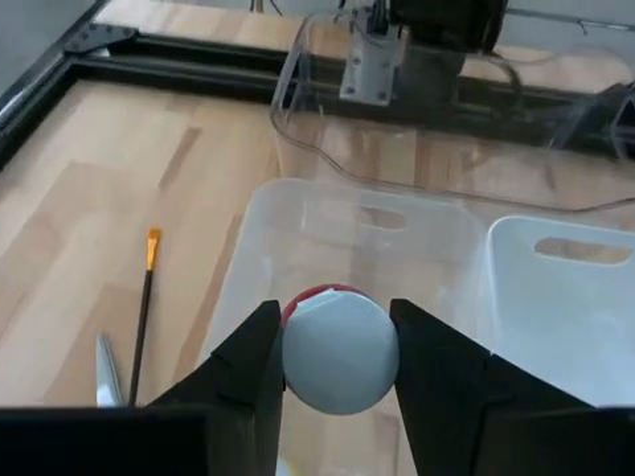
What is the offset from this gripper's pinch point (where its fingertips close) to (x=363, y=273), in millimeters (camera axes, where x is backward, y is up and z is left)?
(-219, -6, -28)

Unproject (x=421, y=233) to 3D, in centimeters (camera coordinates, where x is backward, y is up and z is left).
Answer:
(-30.2, 0.3, -7.2)

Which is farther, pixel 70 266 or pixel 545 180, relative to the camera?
pixel 545 180

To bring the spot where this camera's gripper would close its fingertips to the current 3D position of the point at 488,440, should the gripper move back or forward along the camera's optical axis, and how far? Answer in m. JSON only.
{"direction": "back", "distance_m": 0.049}

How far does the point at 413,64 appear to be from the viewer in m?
0.396

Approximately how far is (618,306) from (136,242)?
0.354 metres

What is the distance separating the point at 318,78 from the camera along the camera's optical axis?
44.9 cm

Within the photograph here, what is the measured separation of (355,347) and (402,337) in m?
0.010

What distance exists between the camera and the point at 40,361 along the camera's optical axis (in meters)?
0.274

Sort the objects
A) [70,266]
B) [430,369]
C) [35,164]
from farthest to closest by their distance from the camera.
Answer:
[35,164]
[70,266]
[430,369]

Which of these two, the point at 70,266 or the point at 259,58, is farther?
the point at 259,58

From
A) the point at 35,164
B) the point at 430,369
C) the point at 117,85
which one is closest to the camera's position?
the point at 430,369

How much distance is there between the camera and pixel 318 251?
33.7 centimetres

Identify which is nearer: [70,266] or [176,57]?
[70,266]

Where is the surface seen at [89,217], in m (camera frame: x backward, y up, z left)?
(-0.347, 0.017, 0.189)

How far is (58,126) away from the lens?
0.411m

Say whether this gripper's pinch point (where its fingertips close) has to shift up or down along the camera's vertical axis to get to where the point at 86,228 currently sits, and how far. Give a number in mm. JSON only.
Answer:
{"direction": "up", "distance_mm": 28}

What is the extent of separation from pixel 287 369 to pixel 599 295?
0.943 feet

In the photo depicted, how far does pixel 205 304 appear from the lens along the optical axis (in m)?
0.307

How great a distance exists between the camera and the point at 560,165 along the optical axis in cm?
41.1

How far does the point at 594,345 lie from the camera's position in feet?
0.987

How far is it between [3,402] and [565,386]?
359 mm

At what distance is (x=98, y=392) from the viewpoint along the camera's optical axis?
0.861 ft

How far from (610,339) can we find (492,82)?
0.842 feet

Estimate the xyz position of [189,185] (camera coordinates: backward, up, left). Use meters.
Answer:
(-0.376, 0.046, 0.113)

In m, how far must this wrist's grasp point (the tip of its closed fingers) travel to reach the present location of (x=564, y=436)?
0.067
